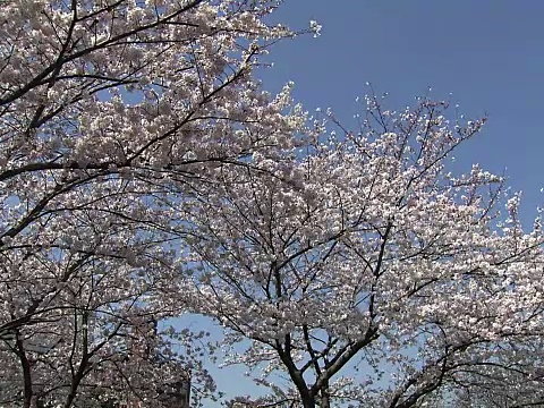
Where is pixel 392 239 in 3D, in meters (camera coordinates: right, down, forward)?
(1.67, 0.49, 8.58)

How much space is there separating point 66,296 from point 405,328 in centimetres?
472

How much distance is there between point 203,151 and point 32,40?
1.76m

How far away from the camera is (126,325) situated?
29.6 feet

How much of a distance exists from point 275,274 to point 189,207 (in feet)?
5.50

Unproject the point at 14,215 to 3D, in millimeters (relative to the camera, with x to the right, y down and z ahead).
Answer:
(-3564, 165, 8886)

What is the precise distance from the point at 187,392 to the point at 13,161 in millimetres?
6437

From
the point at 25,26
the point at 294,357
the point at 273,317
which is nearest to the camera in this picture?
the point at 25,26

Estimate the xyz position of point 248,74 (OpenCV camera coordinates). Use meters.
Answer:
(-0.21, -1.20, 5.81)

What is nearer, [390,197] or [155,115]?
[155,115]

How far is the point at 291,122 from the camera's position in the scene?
22.8 ft

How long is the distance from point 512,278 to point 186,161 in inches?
184

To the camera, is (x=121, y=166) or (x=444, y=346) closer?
(x=121, y=166)

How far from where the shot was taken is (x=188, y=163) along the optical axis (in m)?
6.03

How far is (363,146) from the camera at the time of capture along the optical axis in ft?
32.8

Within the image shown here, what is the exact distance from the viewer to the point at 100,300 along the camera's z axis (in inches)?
380

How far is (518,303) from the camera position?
7.67 meters

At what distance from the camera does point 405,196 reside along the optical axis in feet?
30.1

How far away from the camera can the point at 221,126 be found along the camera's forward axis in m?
6.28

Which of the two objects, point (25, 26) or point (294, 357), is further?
point (294, 357)

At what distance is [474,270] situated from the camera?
26.8ft

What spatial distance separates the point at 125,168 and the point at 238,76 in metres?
1.33

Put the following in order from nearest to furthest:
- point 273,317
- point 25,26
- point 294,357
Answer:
point 25,26 < point 273,317 < point 294,357
